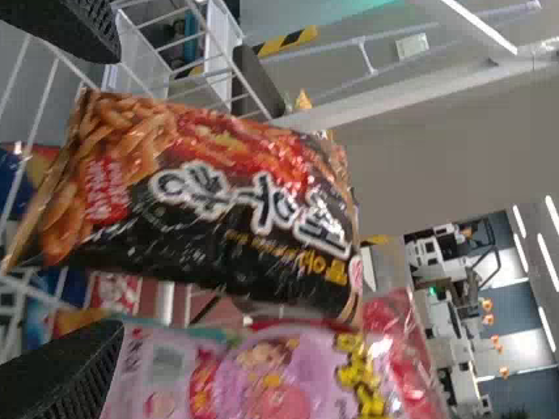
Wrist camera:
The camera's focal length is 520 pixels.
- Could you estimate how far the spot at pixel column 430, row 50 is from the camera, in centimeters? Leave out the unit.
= 182.3
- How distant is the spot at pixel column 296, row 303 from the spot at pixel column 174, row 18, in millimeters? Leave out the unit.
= 2768
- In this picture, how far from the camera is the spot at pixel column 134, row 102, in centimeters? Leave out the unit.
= 36.7
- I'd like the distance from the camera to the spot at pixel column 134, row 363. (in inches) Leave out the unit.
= 10.7
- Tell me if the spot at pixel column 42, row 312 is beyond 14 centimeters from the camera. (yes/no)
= Yes.
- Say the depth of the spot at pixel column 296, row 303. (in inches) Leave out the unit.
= 12.8
